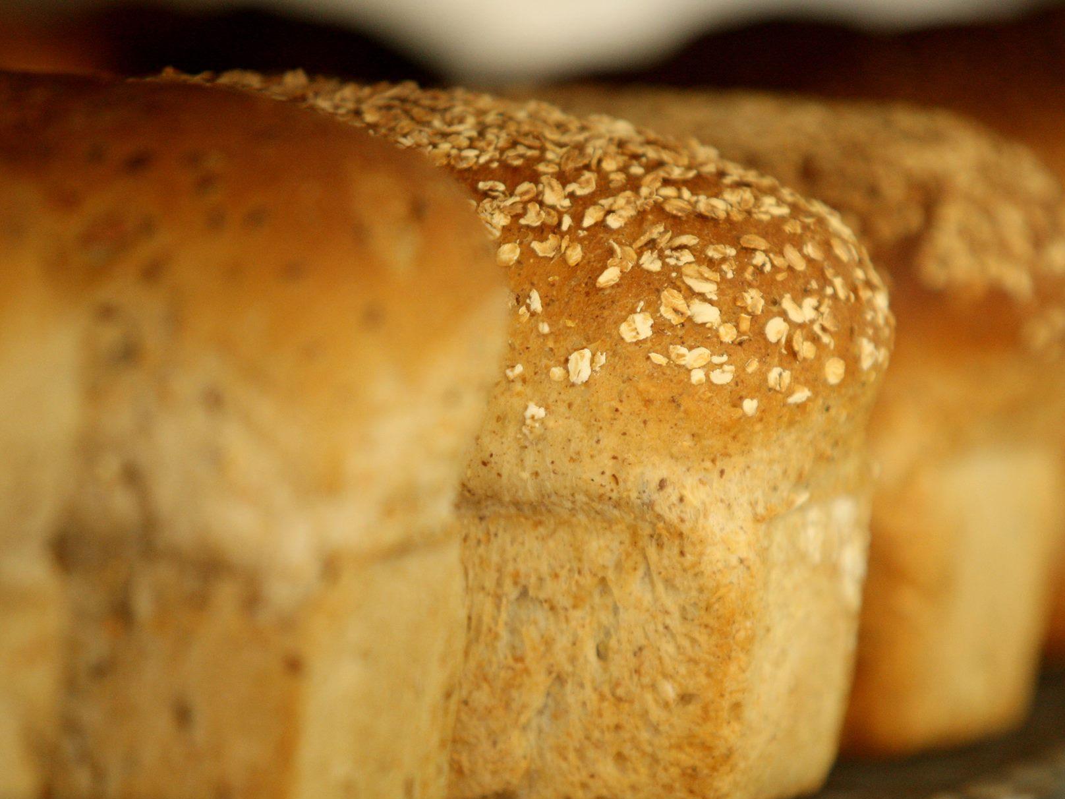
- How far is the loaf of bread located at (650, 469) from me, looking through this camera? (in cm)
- approximately 42.3 centimetres
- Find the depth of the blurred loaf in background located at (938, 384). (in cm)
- approximately 50.8 centimetres
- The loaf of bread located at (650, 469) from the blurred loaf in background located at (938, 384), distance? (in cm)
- approximately 10.7 centimetres
